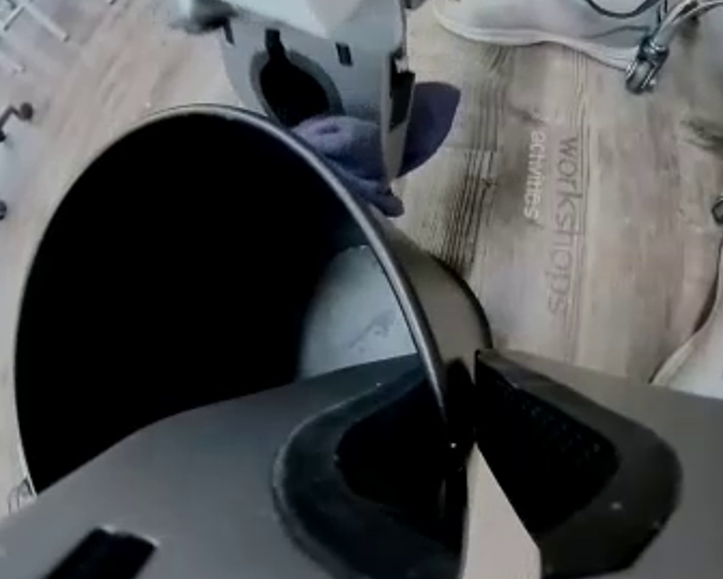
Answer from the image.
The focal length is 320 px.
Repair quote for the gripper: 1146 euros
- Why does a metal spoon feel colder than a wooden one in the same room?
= Metal conducts heat away from your hand faster than wood does.
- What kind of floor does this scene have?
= The floor has a light, wood-look surface with visible grain.
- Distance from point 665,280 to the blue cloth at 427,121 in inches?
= 10.8
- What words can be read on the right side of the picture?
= The words "activities" and "workshops" can be read there.
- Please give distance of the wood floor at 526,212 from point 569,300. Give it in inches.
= 3.8
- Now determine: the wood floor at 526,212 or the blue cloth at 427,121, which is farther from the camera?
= wood floor
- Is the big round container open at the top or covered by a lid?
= It is open at the top, with no lid covering it.
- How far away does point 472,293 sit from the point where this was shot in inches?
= 11.9
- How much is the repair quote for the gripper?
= 1146 euros
